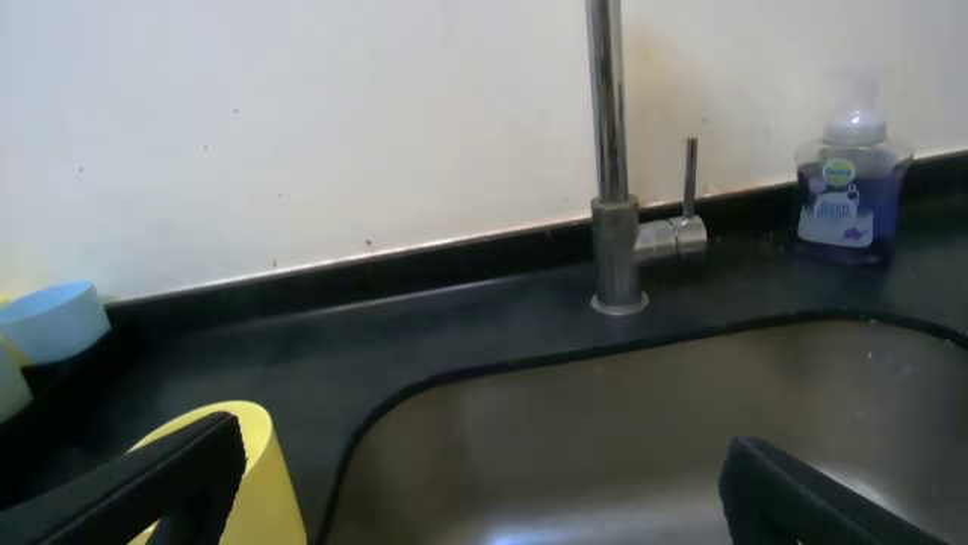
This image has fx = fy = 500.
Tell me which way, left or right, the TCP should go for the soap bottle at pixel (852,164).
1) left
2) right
2
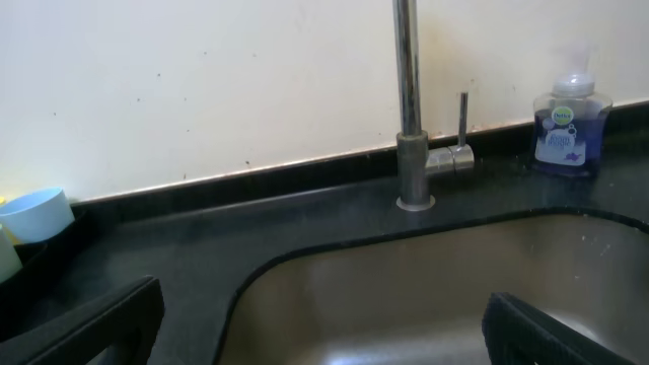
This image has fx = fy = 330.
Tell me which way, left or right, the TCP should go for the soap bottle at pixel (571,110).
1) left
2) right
2
